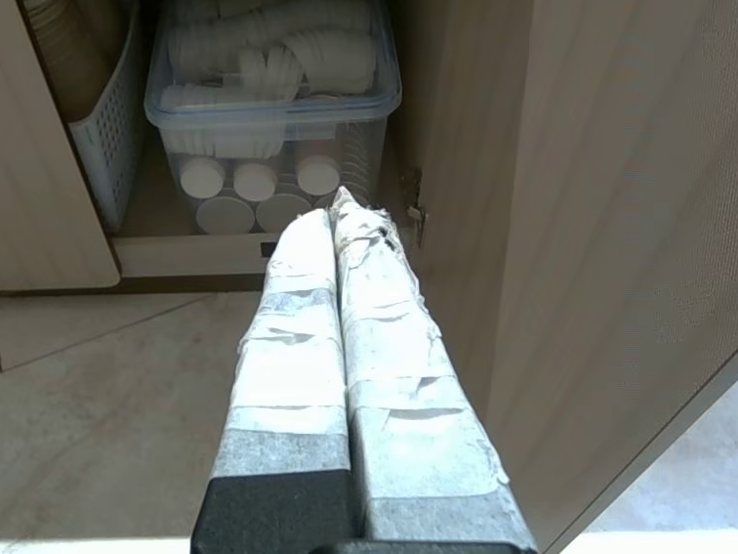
Is pixel (634,415) nearer the camera than pixel (495,277), or is it the reverse?
Answer: pixel (634,415)
Looking at this photo, is pixel (509,80) or pixel (631,240) farther from where the picture was taken?
Answer: pixel (509,80)
If I'm looking through this camera, how far away is pixel (564,65) in cm?
Answer: 40.5
Next, the distance between pixel (495,277) and pixel (509,80). [cm]
Answer: 16.7
depth of pixel (619,248)
[cm]
Answer: 37.8
